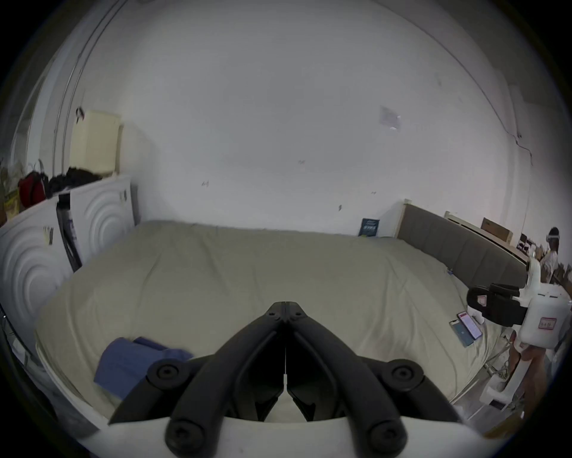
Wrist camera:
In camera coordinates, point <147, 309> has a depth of 40.5 centimetres.
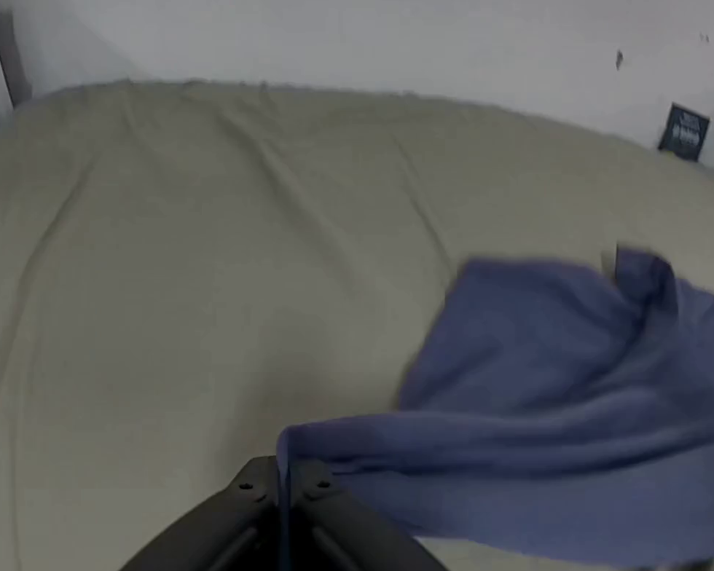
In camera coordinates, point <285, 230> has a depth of 41.9 centimetres.
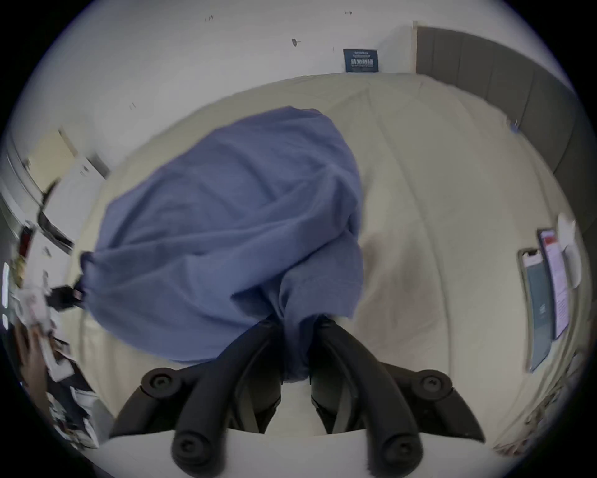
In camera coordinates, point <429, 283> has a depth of 11.2 centimetres.
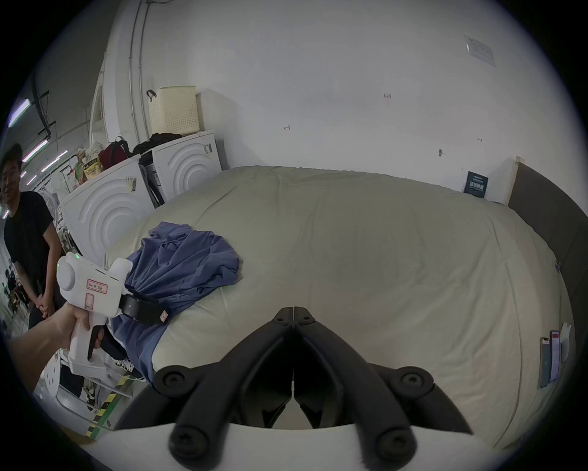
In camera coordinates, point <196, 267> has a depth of 36.3 centimetres.
